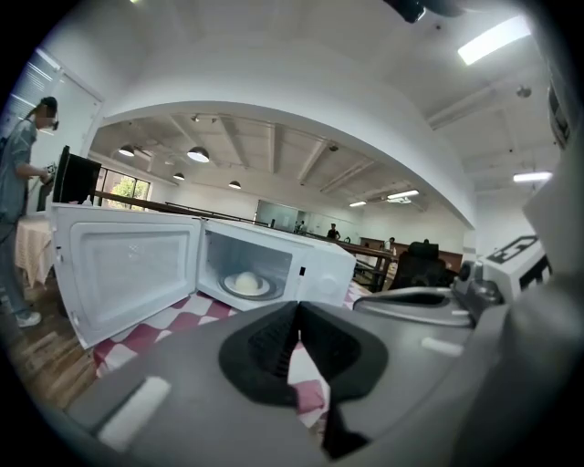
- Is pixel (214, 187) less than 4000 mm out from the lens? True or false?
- false
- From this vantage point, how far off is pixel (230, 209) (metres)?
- The camera is 5.145 m from pixel (230, 209).
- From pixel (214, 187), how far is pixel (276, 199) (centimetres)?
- Estimated: 254.4 cm.
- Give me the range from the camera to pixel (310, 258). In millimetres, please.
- Looks like 303 mm.
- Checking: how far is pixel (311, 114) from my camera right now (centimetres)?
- Depth: 116.9 cm.
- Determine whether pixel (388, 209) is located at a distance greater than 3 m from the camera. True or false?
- true
